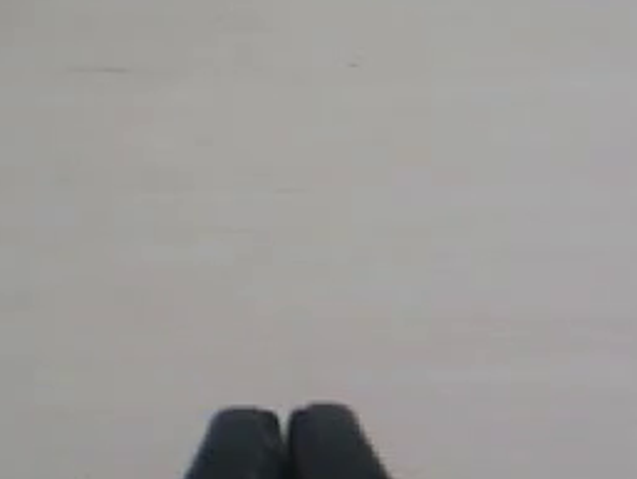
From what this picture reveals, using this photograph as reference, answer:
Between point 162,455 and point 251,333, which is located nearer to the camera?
point 162,455

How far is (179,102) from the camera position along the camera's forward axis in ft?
1.770

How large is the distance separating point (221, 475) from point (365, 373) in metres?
0.303

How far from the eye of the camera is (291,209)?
474mm

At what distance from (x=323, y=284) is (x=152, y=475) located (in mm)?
104

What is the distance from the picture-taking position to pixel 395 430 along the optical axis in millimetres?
381

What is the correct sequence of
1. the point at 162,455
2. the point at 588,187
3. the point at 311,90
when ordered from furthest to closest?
1. the point at 311,90
2. the point at 588,187
3. the point at 162,455

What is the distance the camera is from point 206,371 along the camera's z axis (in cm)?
40.1

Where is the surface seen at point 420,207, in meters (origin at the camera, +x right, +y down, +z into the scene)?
(0.040, -0.013, 0.478)

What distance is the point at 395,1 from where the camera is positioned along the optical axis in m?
0.632

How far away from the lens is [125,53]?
1.894 feet

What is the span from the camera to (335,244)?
45.7 centimetres

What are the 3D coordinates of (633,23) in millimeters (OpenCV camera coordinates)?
(157, -108, 613)

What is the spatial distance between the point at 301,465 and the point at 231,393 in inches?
11.48

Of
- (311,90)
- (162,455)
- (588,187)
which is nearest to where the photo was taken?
(162,455)

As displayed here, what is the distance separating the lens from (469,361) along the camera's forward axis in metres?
0.408

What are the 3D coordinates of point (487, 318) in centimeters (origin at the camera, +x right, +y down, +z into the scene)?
(5.8, 2.7, 42.6)

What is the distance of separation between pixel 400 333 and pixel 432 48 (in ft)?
0.700

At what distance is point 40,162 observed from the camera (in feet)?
1.634

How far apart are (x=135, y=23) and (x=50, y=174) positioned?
0.461 feet

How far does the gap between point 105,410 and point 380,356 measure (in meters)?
0.091

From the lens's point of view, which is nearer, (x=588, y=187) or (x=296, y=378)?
(x=296, y=378)

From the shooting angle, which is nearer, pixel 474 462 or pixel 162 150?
pixel 474 462
